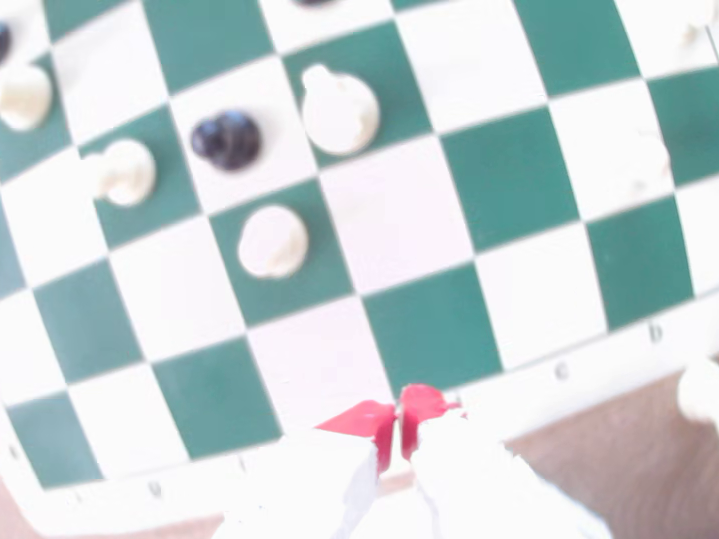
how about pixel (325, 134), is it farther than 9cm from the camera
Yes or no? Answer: yes
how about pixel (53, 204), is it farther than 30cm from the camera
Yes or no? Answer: no
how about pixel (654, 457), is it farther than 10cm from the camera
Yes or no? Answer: yes
